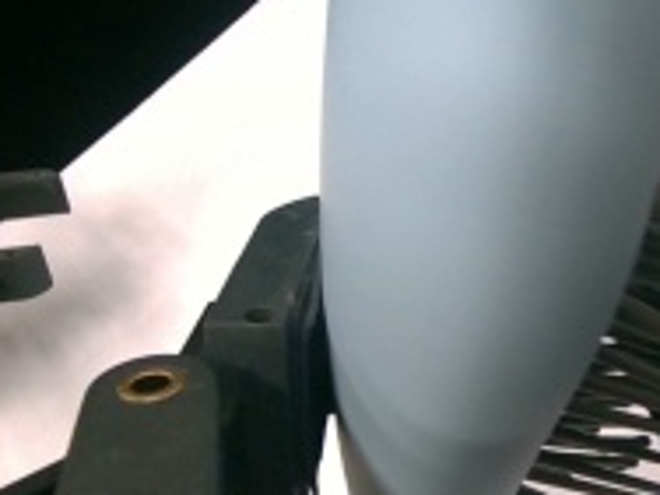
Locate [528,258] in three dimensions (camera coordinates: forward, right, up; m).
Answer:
(0.053, 0.014, -0.001)

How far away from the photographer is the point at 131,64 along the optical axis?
1165 mm

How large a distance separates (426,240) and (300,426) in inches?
1.25

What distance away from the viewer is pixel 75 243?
0.474 metres

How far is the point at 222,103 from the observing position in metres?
0.502

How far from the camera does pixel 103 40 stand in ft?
3.692

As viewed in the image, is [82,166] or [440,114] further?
[82,166]

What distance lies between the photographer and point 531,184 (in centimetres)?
5.0

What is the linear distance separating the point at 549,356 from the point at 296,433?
3.0cm

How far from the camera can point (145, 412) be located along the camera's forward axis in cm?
6.9

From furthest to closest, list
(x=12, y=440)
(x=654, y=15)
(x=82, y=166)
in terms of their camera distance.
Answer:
(x=82, y=166) > (x=12, y=440) > (x=654, y=15)

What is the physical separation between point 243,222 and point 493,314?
0.358 m

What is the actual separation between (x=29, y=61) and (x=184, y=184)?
71.9 cm

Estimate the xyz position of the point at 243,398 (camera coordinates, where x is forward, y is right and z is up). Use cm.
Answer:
(7.8, -0.8, -1.5)

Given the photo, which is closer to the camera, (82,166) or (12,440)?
(12,440)

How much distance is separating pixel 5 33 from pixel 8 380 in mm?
755

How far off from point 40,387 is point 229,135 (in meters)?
0.177

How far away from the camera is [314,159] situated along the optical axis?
41.5 centimetres

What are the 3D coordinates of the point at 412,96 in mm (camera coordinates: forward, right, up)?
(52, 6, 10)

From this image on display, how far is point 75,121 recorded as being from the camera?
113.9cm

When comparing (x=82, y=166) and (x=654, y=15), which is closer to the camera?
(x=654, y=15)

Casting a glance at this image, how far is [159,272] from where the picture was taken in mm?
416

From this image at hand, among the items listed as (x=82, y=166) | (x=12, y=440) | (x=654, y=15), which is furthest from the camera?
(x=82, y=166)
